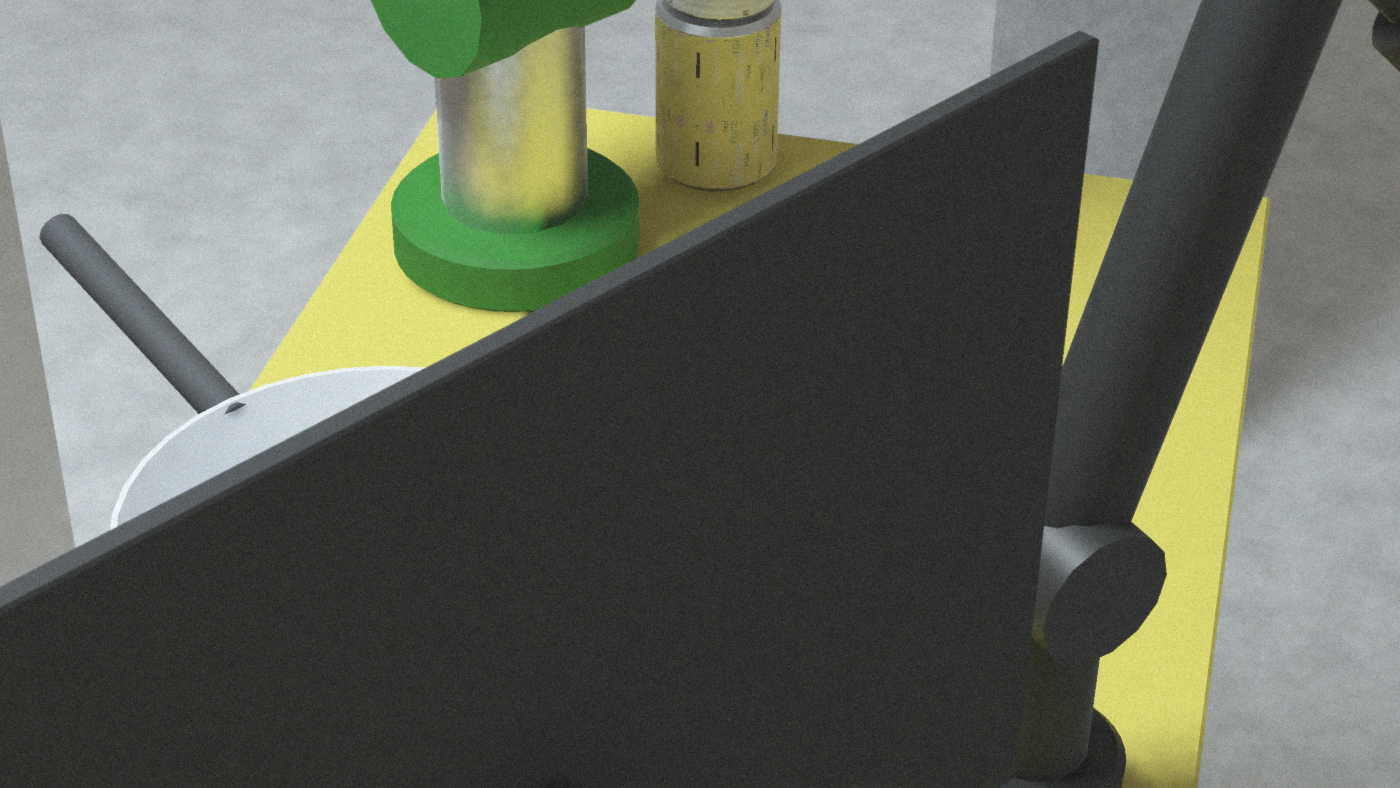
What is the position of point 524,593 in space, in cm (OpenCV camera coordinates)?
(-4.7, 5.4, 68.5)

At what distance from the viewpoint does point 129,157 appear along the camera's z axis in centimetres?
305.2

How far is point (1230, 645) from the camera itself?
236.1 centimetres

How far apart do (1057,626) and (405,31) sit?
54.7 centimetres

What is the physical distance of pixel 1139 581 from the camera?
1019 mm

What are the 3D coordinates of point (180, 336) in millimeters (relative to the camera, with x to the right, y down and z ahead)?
(-267, -30, 1309)

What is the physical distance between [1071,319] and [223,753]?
871mm

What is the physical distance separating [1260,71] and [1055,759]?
31.5cm

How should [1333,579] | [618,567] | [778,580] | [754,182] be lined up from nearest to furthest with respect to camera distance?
[618,567] < [778,580] < [754,182] < [1333,579]

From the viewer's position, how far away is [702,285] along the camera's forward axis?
68.2 centimetres

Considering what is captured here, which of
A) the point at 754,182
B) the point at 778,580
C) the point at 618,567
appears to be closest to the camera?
the point at 618,567

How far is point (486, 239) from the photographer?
4.660 feet

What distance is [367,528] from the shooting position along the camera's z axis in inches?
24.72

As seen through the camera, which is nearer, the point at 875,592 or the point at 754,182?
the point at 875,592

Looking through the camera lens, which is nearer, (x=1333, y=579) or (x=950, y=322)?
(x=950, y=322)

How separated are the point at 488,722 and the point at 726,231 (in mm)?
150

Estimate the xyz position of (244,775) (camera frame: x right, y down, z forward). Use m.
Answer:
(-0.113, 0.095, 0.635)

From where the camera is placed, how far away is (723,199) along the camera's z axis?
59.97 inches

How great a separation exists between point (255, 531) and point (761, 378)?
0.176 metres

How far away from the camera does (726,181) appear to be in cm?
152.2

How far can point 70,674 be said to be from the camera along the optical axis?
577 millimetres

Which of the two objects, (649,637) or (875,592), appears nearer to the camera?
(649,637)

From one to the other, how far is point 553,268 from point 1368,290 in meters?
1.657
